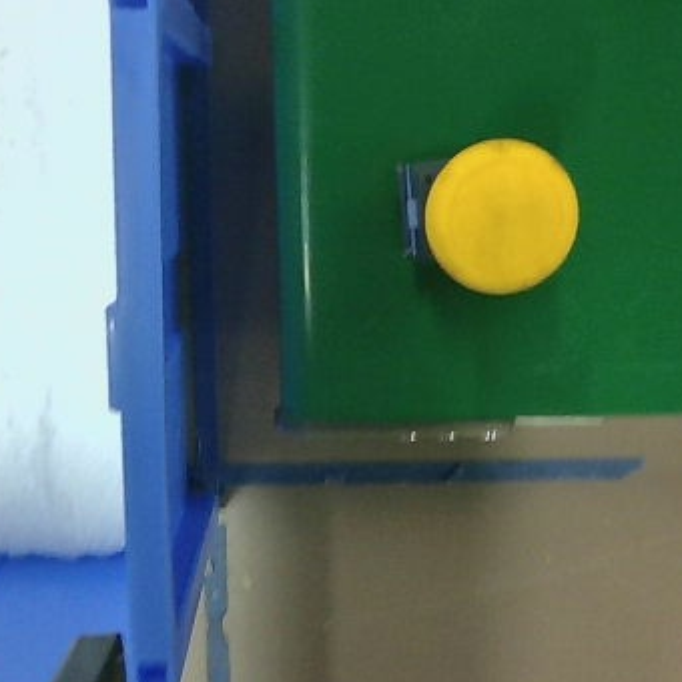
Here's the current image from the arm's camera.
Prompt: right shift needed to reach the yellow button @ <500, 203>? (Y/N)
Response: Y

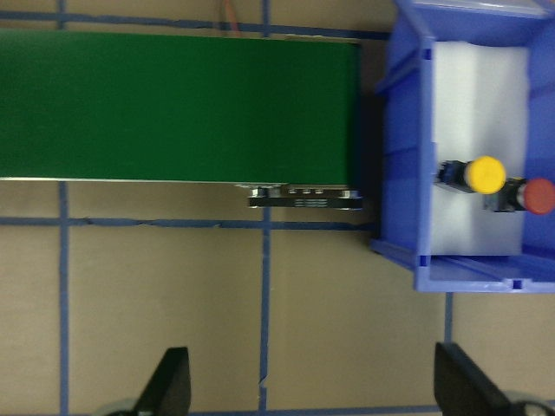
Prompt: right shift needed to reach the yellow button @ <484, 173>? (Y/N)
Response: Y

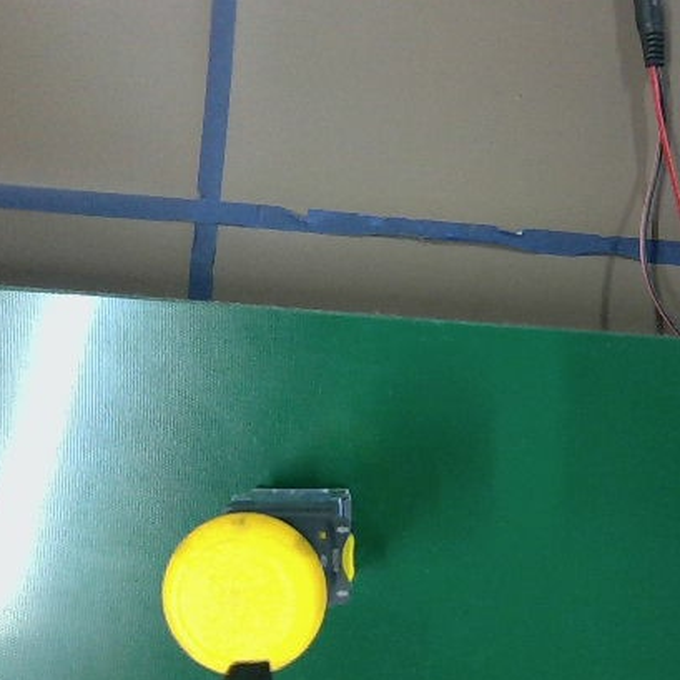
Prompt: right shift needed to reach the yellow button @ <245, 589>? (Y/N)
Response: N

